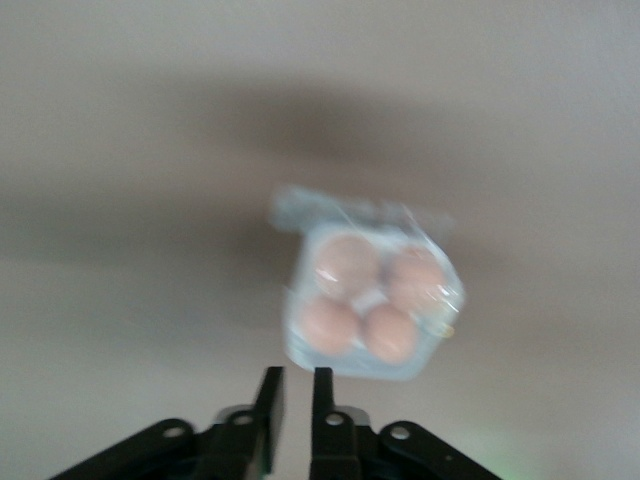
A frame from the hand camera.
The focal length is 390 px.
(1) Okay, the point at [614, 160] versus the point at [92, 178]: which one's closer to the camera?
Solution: The point at [92, 178].
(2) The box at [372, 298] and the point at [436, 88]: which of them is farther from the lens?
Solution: The box at [372, 298].
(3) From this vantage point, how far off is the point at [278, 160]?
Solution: 9.9 inches.
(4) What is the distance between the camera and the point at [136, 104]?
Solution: 8.7 inches.
